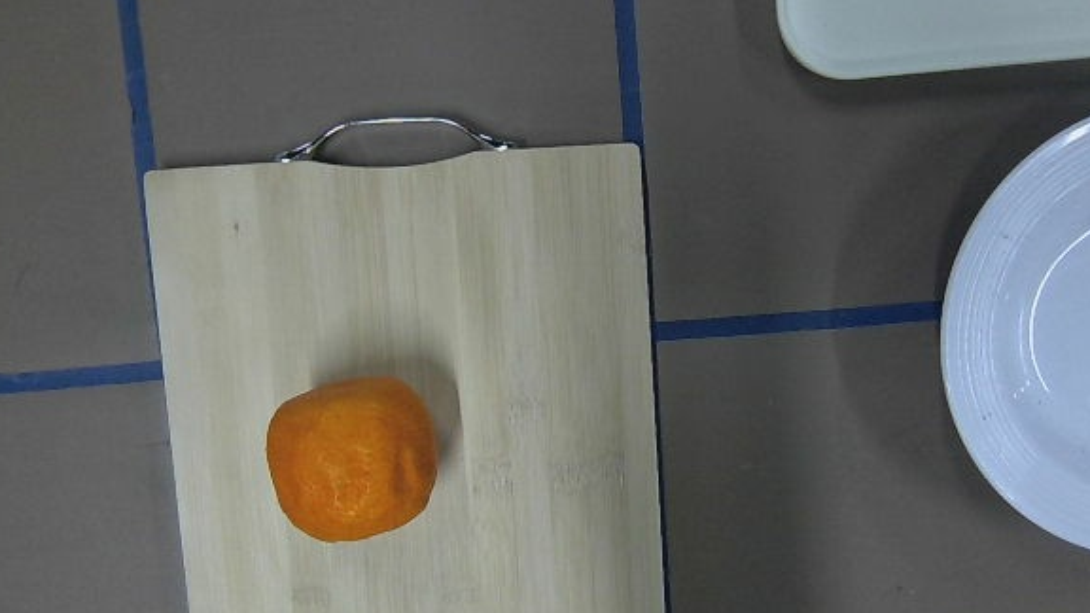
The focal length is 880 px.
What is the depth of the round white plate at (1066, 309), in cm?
42.4
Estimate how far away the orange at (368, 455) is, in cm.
37.9
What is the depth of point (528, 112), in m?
0.44
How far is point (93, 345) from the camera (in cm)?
44.8
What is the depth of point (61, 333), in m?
0.45
